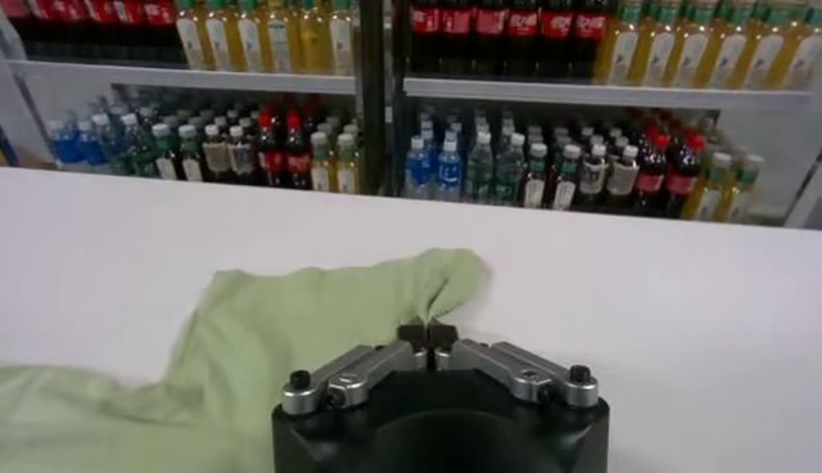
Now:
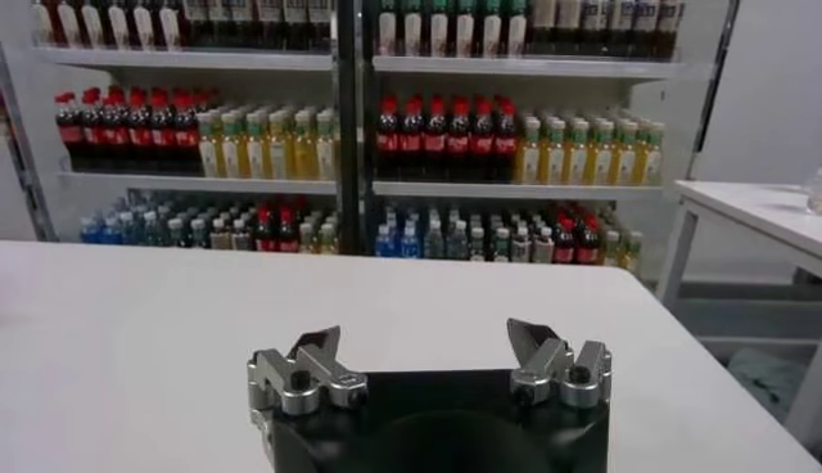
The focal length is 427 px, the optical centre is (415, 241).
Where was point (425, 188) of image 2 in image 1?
[473, 88]
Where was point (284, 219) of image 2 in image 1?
[292, 126]
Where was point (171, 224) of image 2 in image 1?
[155, 130]
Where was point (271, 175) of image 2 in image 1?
[272, 67]
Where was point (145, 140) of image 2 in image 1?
[107, 16]
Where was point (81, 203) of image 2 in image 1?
[53, 102]
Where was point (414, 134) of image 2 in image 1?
[462, 9]
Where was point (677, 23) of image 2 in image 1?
out of view
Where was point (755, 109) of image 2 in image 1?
out of view
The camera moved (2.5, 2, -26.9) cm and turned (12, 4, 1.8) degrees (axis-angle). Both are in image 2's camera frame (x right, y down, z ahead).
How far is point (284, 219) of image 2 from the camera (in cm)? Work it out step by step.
In image 1: (292, 126)
Lens distortion: small
Without the rotation = (292, 126) rotated by (-12, -4, -1.8) degrees = (261, 221)
Shift in x = 261 - 284 = -23 px
Pixels from centre = 261 - 415 = -154 px
Depth = (focal length * move right - pixels from centre * move ahead) / shift = (427 * 2.5 - (-154) * (-26.9)) / (-23) = (1067.5 - 4142.6) / (-23) = -3075.1 / (-23) = 133.7 cm
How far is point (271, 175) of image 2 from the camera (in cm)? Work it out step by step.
In image 1: (272, 67)
Lens distortion: small
Without the rotation = (272, 67) rotated by (-12, -4, -1.8) degrees = (244, 166)
Shift in x = 244 - 271 = -27 px
Pixels from centre = 244 - 415 = -171 px
Depth = (focal length * move right - pixels from centre * move ahead) / shift = (427 * 2.5 - (-171) * (-26.9)) / (-27) = (1067.5 - 4599.9) / (-27) = -3532.4 / (-27) = 130.8 cm
